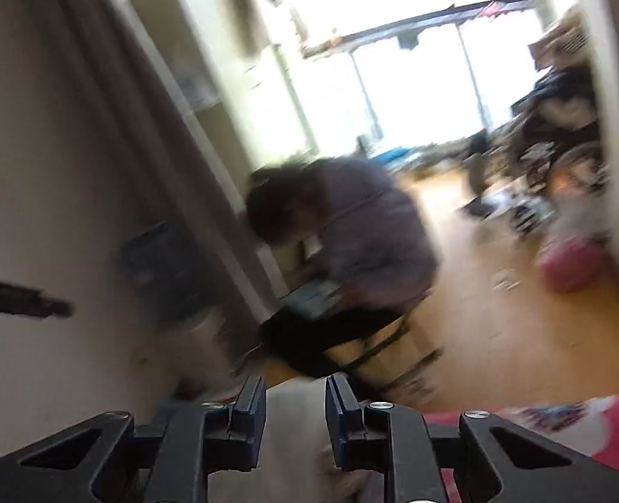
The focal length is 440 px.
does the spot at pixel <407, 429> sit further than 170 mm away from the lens no
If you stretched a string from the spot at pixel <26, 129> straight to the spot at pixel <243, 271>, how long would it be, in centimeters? It comes to 102.2 cm.
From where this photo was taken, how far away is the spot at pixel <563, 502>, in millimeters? That's 51 mm.
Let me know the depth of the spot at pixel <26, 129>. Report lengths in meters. 1.285 m.
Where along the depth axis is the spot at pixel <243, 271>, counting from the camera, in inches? Looks like 70.6 in.
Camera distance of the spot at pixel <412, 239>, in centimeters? Its depth is about 130.4 cm.
